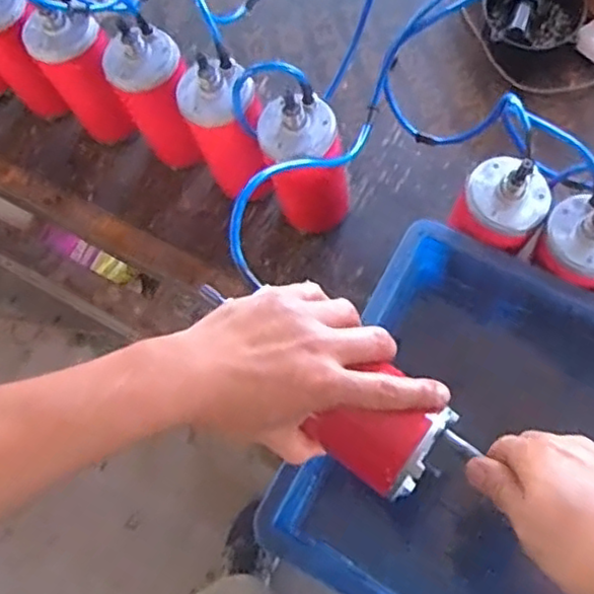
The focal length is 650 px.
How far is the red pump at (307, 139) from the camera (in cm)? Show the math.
Opposite edges: (285, 94), (328, 231)
Real size ≈ 14.8 cm
Size in the image = √((328 − 285)² + (231 − 94)²) = 144 px
Depth = focal length × real size / size in the image = 650 × 14.8 / 144 = 66.8 cm
